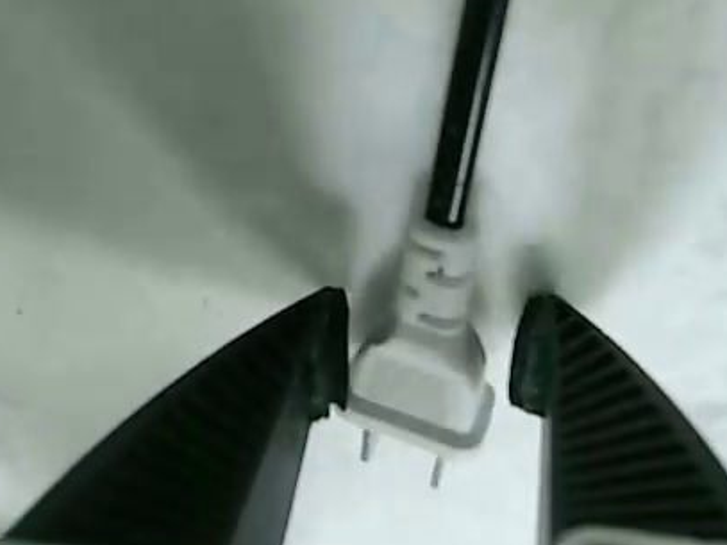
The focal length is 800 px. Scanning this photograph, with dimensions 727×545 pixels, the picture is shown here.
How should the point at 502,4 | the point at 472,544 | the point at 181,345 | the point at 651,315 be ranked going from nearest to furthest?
the point at 502,4 < the point at 651,315 < the point at 181,345 < the point at 472,544

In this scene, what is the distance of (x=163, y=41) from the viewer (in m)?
0.09

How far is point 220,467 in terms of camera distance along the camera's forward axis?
0.10 metres

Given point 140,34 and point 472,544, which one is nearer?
point 140,34

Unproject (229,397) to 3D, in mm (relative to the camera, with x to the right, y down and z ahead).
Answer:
(-17, 16, 105)

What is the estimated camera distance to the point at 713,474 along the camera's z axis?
87 mm

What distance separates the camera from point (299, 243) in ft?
0.36

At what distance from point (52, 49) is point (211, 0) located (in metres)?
0.02

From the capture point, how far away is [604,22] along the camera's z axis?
0.261ft

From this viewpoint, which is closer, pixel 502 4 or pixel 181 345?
pixel 502 4

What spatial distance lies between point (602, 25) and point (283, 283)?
0.06 meters

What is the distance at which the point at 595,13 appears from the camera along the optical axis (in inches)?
3.11

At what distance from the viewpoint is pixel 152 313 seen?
0.13 meters

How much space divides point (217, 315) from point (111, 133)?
3.4cm

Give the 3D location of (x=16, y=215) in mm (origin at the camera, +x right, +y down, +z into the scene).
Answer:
(-48, -8, 115)

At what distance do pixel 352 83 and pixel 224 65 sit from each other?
0.01 metres

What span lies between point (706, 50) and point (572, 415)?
0.04 metres

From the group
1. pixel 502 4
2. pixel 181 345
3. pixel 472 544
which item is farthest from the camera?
pixel 472 544

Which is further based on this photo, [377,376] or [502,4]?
[377,376]

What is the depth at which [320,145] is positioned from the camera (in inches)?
3.83

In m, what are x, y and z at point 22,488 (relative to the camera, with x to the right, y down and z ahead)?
(-0.071, 0.045, 0.177)

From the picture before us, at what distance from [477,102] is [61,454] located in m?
0.12

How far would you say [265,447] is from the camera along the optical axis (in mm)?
98
